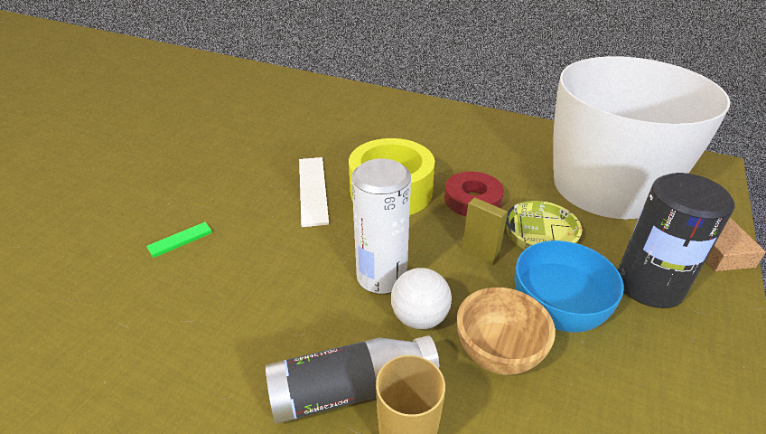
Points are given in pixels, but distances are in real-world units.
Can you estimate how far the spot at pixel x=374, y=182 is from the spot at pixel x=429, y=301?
about 0.116 m
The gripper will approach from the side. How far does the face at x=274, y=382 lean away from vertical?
about 77°
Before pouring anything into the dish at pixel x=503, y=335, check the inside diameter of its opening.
about 0.075 m
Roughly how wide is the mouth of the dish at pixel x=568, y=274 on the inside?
about 0.097 m
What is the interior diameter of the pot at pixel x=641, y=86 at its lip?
about 0.174 m
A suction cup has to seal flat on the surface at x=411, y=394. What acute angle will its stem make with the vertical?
about 88°
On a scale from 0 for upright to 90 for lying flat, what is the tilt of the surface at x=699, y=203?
about 90°
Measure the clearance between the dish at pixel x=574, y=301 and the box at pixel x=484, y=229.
about 0.026 m
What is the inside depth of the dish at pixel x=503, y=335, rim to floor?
about 0.032 m
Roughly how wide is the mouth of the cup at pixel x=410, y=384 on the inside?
about 0.046 m
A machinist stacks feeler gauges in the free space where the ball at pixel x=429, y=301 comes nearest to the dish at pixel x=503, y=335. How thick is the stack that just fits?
about 0.009 m
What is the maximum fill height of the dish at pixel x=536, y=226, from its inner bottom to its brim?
about 0.010 m
